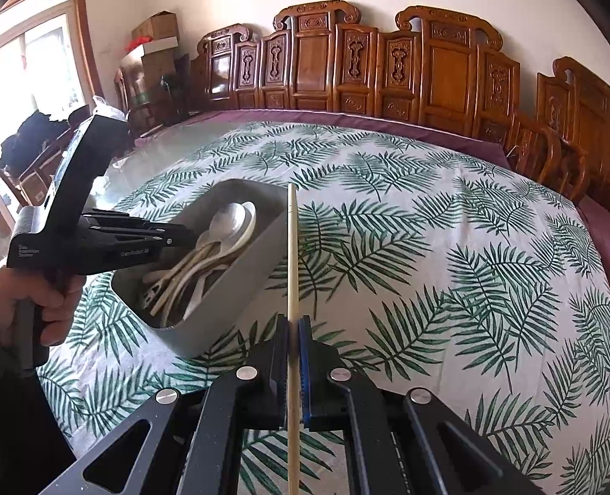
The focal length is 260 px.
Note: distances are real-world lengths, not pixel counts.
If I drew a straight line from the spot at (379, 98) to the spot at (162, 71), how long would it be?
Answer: 1.603 m
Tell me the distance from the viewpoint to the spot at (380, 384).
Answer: 0.177 m
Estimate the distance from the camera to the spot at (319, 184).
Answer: 0.403 m
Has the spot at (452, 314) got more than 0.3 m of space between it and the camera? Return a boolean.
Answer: false
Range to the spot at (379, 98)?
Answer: 1.067 m
